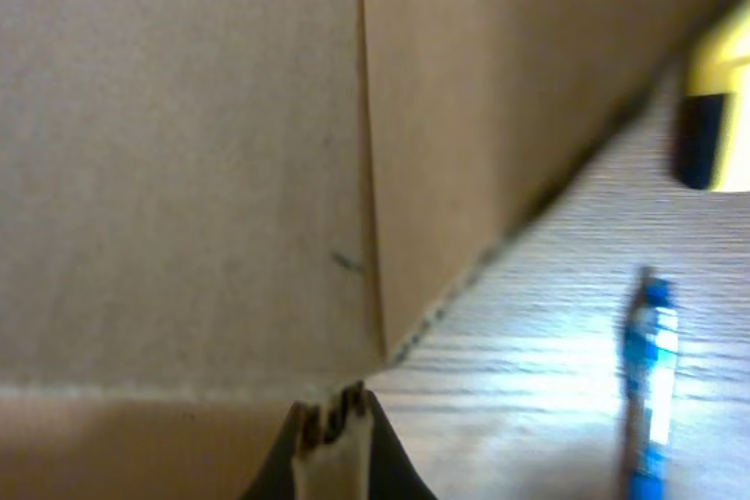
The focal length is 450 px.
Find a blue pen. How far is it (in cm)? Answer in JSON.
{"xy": [652, 328], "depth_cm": 18.4}
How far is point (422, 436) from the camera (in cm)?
20.2
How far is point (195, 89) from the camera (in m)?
0.166
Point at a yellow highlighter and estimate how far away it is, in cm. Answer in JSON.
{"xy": [731, 124], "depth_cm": 15.3}
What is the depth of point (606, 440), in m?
0.201
